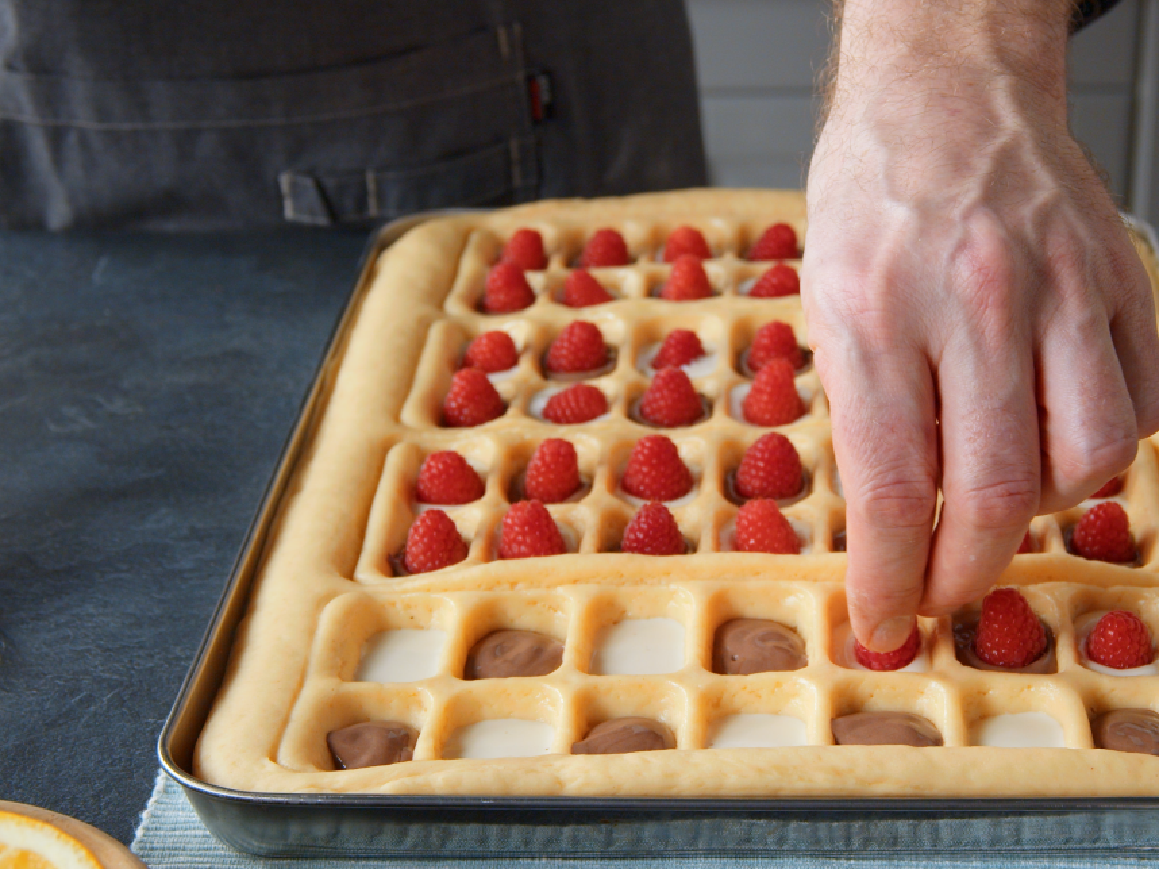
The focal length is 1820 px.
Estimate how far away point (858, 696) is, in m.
0.56
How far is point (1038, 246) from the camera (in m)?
0.50
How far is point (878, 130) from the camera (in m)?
0.54
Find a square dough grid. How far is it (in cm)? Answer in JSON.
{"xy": [707, 588], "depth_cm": 58.9}
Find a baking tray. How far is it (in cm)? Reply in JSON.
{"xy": [740, 818], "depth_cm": 50.1}
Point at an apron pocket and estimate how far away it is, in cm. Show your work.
Position in the image: (412, 185)
Edge pixels: (285, 204), (535, 169)
Size in the image = sqrt((535 - 285)^2 + (204 - 169)^2) = 252 px
Real size: about 12.2 cm
Distance from the camera = focal length * real size / size in the image = 1820 * 12.2 / 252 = 88.1 cm
